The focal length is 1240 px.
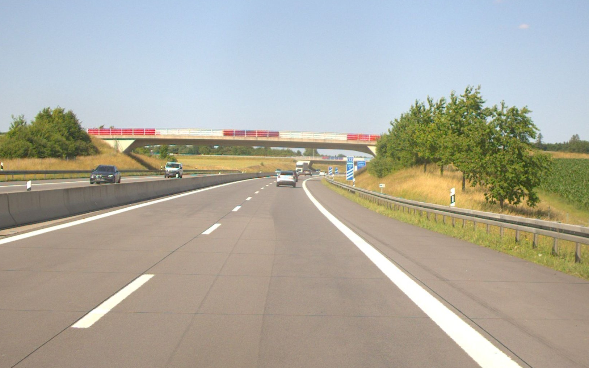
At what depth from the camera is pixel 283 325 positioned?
40.2 feet

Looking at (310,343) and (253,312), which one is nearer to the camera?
(310,343)

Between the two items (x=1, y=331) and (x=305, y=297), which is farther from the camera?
(x=305, y=297)

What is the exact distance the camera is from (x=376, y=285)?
16.8 metres

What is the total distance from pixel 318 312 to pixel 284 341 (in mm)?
2398

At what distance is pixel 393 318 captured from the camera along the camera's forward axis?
12953 mm

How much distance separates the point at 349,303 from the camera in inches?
564

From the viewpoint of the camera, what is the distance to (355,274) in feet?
61.1

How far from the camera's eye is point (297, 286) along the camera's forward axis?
54.1 feet

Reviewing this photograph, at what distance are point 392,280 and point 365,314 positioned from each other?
4372 mm

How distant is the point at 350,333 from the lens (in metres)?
11.7

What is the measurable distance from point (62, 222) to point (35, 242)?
7318mm

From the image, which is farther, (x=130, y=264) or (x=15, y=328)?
(x=130, y=264)

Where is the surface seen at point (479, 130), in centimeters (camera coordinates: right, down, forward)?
(1150, -333, 7715)

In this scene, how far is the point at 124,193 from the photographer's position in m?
47.7

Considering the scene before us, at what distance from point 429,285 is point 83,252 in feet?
24.4

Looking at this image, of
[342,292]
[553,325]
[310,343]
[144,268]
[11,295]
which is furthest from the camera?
[144,268]

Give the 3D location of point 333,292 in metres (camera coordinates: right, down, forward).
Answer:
(0.50, 1.38, 15.82)

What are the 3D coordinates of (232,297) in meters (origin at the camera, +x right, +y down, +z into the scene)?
(-0.74, 1.35, 14.90)

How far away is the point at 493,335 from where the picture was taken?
11.7 metres

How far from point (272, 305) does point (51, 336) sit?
3.47 m

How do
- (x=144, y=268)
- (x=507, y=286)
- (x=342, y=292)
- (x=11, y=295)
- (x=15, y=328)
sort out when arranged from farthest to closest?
(x=144, y=268) > (x=507, y=286) > (x=342, y=292) > (x=11, y=295) > (x=15, y=328)

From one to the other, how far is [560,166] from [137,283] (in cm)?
6189
